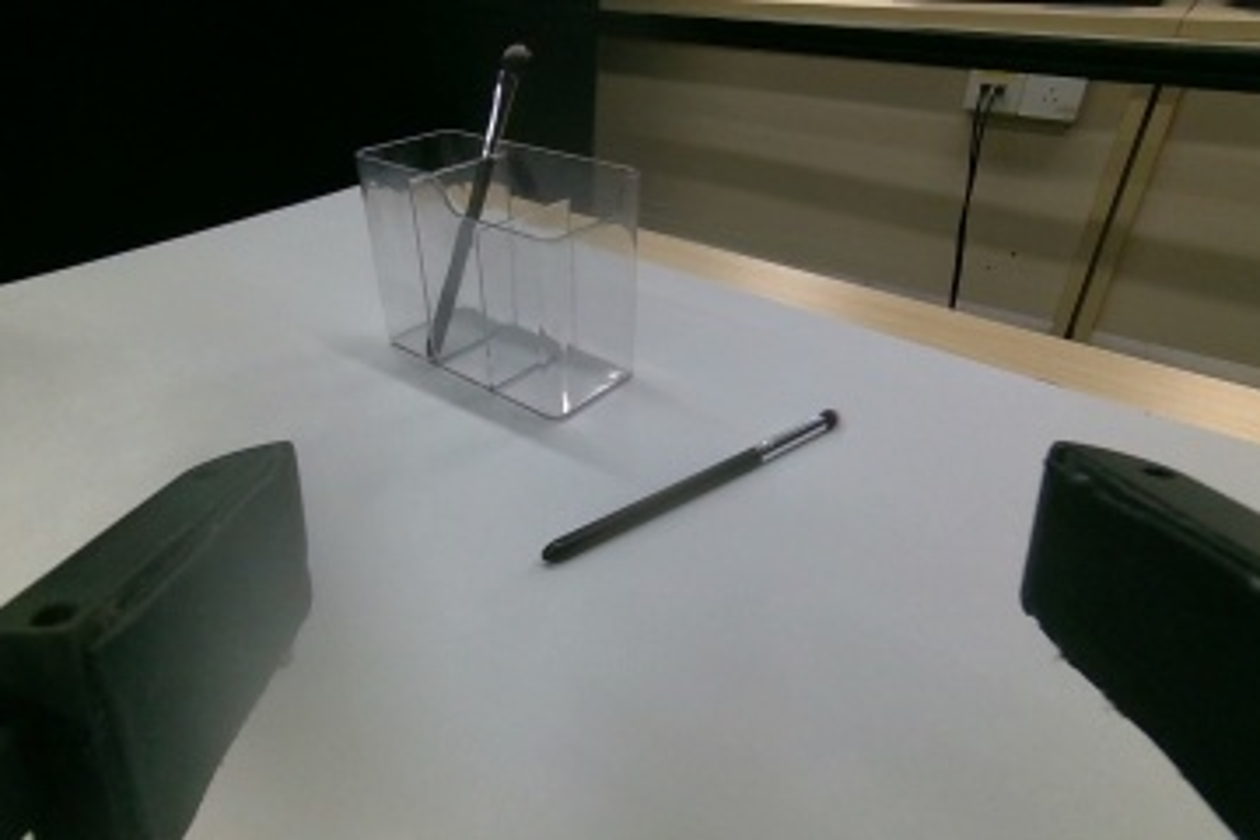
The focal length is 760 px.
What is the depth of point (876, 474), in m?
0.307
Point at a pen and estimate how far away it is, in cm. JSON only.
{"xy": [792, 439], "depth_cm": 32.2}
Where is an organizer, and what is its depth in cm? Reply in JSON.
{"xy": [540, 257], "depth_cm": 29.9}
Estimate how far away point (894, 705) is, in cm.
21.5
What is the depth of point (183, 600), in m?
0.061
